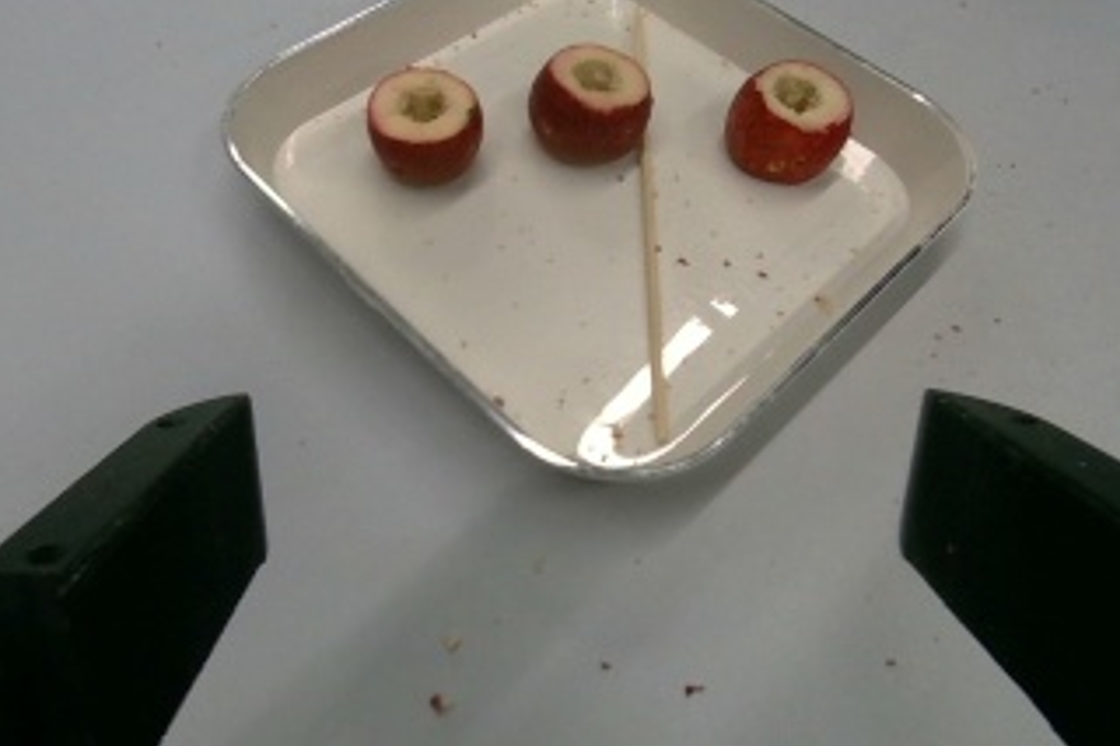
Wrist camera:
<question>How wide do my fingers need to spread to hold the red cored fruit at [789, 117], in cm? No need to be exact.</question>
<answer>The red cored fruit at [789, 117] has a width of 3 centimeters.</answer>
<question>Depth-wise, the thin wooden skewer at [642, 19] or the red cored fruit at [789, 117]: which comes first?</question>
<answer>Out of the thin wooden skewer at [642, 19] and the red cored fruit at [789, 117], closest to the camera is the red cored fruit.</answer>
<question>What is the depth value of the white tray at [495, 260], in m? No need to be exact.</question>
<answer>Relative to the camera, the white tray at [495, 260] sits at a depth of 0.19 meters.</answer>
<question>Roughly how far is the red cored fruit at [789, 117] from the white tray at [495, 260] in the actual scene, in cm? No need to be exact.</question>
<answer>The distance separating the red cored fruit at [789, 117] and the white tray at [495, 260] is roughly 8 centimeters.</answer>
